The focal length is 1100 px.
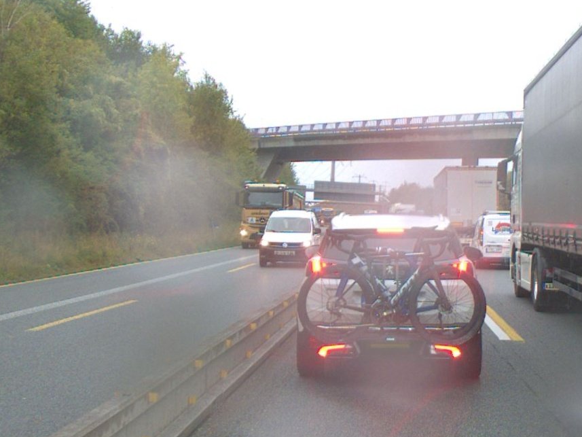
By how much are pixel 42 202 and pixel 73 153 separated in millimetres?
3596

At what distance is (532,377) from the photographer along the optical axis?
1084 cm

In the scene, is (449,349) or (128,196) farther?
(128,196)

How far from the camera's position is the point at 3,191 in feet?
127

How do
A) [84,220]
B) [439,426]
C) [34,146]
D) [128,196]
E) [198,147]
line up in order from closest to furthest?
[439,426]
[34,146]
[84,220]
[128,196]
[198,147]

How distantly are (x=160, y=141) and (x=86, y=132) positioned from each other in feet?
16.6

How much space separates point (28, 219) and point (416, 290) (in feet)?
104

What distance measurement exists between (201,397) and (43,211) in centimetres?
3334

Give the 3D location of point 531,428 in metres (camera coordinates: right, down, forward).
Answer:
(1.82, 1.52, 8.18)

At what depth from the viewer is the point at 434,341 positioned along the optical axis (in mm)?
9350

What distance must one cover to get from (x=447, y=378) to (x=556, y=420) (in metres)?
1.23

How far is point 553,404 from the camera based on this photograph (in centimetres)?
906

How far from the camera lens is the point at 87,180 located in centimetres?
4341

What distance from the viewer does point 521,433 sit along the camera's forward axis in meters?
7.98

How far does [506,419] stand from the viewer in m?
9.01

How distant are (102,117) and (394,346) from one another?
4126 cm

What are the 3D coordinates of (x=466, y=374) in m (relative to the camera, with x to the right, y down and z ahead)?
(1.63, 1.37, 10.06)

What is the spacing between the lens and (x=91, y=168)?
44779mm

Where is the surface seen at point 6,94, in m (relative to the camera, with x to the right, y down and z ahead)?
(-9.44, -3.93, 38.14)

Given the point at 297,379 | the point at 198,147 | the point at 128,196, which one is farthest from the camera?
the point at 198,147

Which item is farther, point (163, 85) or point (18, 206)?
point (163, 85)

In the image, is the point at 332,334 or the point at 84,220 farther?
the point at 84,220

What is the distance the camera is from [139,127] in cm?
5374
